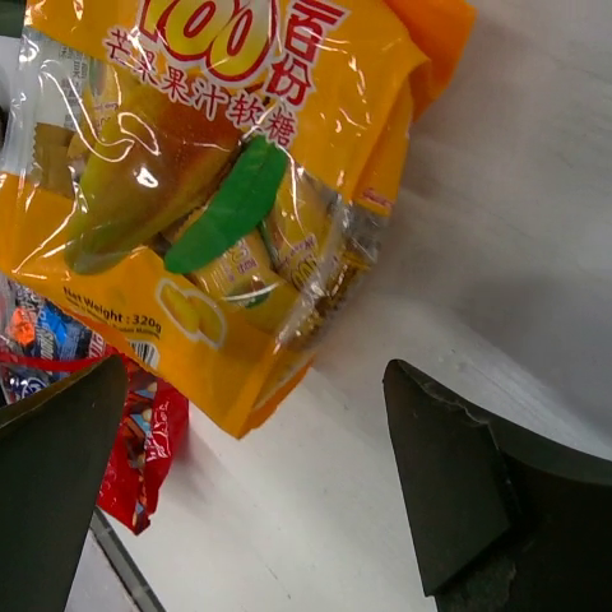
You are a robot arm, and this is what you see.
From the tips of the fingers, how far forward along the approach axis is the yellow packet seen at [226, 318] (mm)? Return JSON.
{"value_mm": 18}
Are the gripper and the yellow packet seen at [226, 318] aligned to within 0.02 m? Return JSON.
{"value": true}
